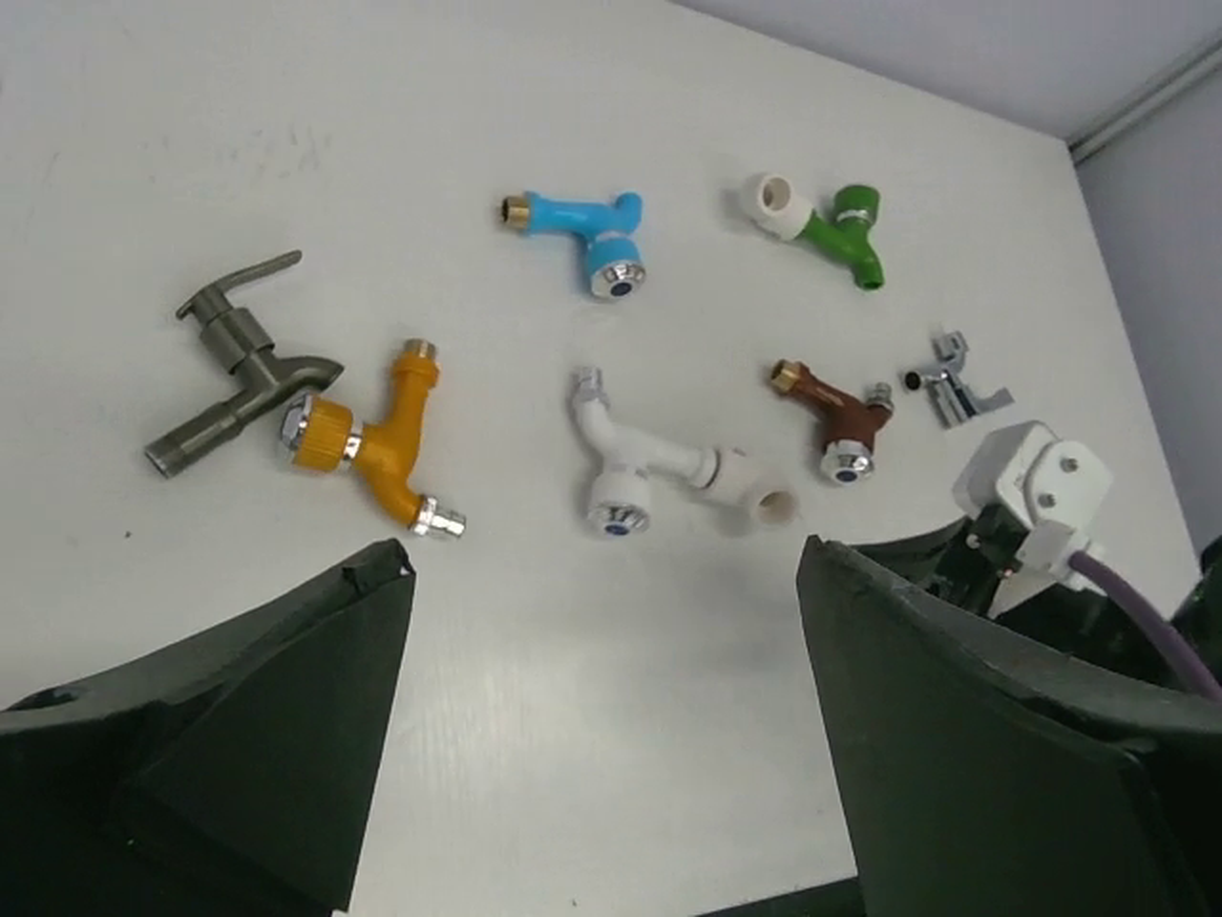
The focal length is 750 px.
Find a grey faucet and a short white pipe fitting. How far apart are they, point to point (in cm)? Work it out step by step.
Grey faucet: at (235, 339), depth ≈ 38.6 cm
Short white pipe fitting: at (770, 199), depth ≈ 58.2 cm
Gap across the image ≈ 34.8 cm
Depth gap = 58.2 - 38.6 = 19.6 cm
Total distance = √(gap across the image² + depth gap²) = √(34.8² + 19.6²) = 39.9 cm
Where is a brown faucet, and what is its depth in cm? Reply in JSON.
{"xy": [850, 425], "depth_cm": 54.9}
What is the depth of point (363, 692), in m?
0.12
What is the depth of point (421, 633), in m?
0.41
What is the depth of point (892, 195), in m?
0.70
